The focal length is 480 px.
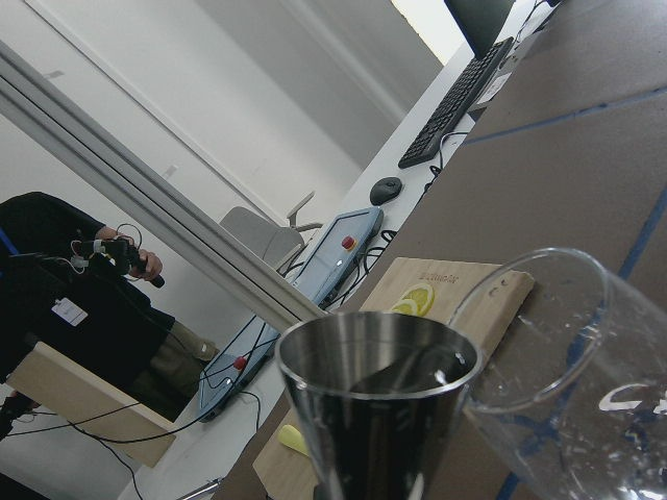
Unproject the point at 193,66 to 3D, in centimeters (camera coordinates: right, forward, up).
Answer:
(-72.0, 248.1, 95.7)

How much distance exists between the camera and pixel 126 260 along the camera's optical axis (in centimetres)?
119.3

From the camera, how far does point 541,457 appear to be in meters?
0.150

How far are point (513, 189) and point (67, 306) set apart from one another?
1.406m

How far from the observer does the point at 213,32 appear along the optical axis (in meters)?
2.517

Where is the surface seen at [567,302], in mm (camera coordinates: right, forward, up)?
(85, 176, -18)

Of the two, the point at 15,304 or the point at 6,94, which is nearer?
the point at 6,94

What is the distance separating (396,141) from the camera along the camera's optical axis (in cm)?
146.5

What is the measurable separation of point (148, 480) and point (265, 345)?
0.451 meters

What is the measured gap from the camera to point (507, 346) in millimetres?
189

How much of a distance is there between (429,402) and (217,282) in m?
0.515

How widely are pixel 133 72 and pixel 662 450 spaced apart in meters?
2.647

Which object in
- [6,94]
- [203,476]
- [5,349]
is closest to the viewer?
[6,94]

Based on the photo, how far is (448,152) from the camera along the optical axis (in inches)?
43.85

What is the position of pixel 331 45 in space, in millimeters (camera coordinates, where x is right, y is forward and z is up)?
(-11, 2420, 1037)

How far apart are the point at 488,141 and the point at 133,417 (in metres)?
1.009

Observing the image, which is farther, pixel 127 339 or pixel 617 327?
pixel 127 339

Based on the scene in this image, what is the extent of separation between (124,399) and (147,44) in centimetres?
188.5

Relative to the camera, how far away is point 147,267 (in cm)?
136.6

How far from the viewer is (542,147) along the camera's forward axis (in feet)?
2.010

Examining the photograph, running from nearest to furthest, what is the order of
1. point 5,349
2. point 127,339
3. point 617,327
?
1. point 617,327
2. point 5,349
3. point 127,339

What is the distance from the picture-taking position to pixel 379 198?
3.911 ft

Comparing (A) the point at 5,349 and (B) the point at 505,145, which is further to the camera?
(A) the point at 5,349
